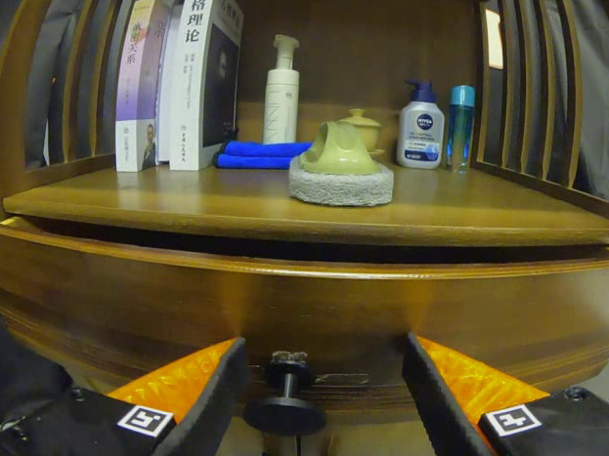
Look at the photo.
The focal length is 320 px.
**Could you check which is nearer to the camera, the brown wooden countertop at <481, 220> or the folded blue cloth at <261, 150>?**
brown wooden countertop

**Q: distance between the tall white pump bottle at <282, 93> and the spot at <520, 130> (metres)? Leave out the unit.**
0.315

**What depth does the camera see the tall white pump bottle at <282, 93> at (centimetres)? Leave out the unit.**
36.7

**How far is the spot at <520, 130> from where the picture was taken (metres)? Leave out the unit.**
0.329

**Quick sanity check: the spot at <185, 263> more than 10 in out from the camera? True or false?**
False.

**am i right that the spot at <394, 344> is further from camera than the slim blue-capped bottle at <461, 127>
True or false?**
False.

